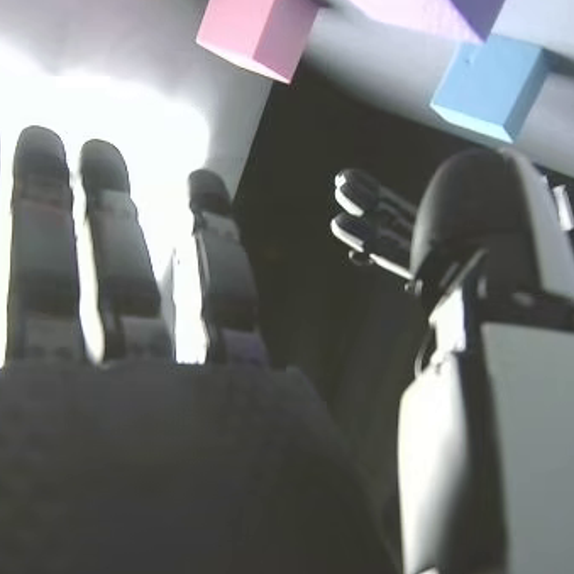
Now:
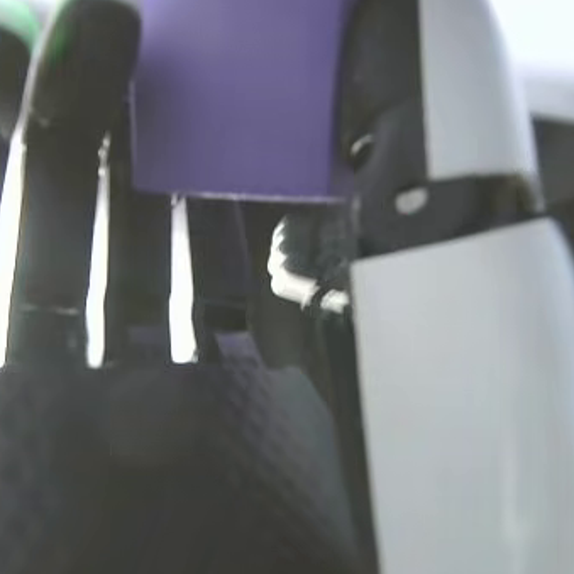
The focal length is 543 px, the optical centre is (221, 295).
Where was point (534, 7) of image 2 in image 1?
[566, 19]
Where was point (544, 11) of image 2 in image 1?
out of view
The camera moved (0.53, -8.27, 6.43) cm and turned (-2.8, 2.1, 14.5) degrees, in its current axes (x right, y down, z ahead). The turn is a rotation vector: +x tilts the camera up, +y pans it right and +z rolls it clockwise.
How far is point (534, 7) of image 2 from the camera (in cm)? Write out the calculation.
Match in image 1: (566, 19)
Lens distortion: too large to triangulate
Estimated depth ≈ 19.7 cm
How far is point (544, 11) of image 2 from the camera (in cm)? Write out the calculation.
Match in image 1: out of view, so can't triangulate
Estimated depth ≈ 20.0 cm
